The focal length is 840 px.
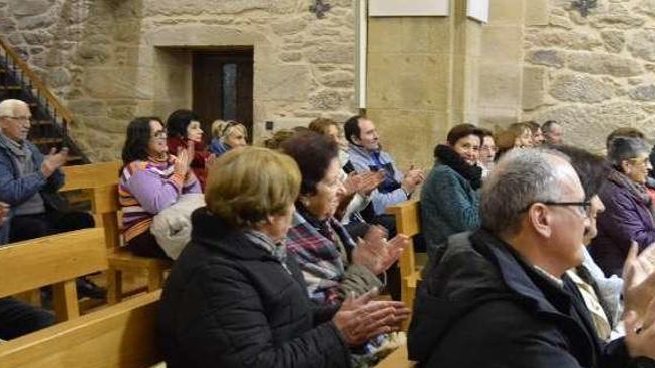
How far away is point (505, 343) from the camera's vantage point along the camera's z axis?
142 cm

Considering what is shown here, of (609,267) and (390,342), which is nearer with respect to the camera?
(390,342)

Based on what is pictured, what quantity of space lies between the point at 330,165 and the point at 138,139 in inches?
83.5

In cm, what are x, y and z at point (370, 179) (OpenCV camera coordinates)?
(21, -2, 404)

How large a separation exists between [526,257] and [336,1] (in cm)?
609

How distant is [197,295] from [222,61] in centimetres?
703

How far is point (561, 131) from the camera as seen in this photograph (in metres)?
6.88

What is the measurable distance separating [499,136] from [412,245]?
215 centimetres

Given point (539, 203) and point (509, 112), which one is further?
point (509, 112)

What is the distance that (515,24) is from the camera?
281 inches

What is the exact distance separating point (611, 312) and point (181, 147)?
351 cm

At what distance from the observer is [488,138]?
515cm

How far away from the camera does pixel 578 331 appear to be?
1.51 m

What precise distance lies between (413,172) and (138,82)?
176 inches

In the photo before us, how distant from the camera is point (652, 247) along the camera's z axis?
2.53m

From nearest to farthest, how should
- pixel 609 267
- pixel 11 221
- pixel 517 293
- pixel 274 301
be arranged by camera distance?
pixel 517 293 < pixel 274 301 < pixel 609 267 < pixel 11 221

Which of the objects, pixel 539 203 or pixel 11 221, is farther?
pixel 11 221

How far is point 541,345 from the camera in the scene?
1420 mm

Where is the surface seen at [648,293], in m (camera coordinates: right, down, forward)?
(0.84, 0.29, 2.16)

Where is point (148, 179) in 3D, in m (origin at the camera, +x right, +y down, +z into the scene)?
(-0.87, -0.02, 4.13)

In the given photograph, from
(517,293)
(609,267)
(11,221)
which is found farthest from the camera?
(11,221)

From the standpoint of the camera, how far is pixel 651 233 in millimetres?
3628

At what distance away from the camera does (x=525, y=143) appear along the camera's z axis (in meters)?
5.81
